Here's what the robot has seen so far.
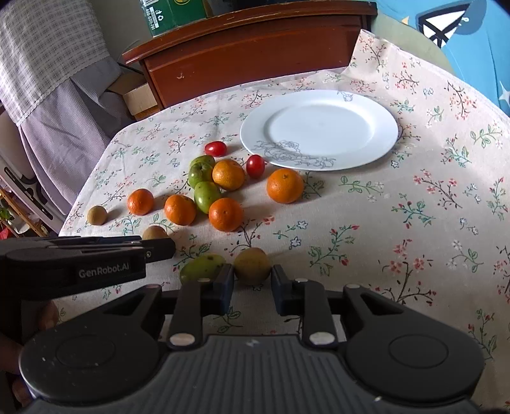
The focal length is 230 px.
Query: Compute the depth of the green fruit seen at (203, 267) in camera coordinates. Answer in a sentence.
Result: The distance from the camera to the green fruit seen at (203, 267) is 15.2 cm.
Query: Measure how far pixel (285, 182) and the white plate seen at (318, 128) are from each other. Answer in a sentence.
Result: The distance separating pixel (285, 182) and the white plate seen at (318, 128) is roughly 13.1 cm.
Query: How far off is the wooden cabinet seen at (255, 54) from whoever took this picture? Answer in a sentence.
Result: From the lens, the wooden cabinet seen at (255, 54) is about 37.7 cm away.
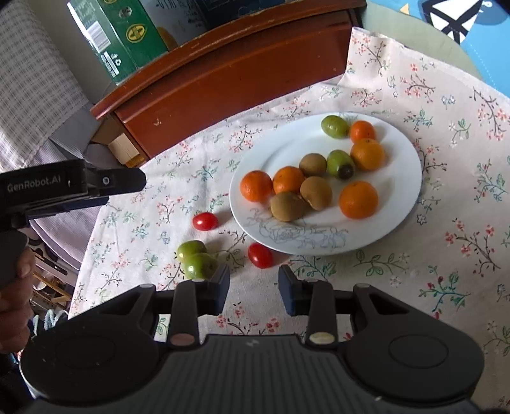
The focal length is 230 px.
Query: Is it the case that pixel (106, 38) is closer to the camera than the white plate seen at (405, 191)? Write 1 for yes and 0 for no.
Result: 0
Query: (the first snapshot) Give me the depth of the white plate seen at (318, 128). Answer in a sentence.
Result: The z-distance from the camera to the white plate seen at (318, 128) is 28.8 cm.
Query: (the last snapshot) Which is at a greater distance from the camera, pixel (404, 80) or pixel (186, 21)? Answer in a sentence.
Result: When pixel (404, 80) and pixel (186, 21) are compared by camera distance, the farther is pixel (186, 21).
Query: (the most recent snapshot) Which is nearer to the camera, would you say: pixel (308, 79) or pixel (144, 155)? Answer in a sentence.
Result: Weighing pixel (308, 79) against pixel (144, 155) for camera distance, the nearer is pixel (308, 79).
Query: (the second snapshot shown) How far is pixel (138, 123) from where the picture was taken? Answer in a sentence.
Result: From the look of it, pixel (138, 123) is 37.1 cm from the camera.
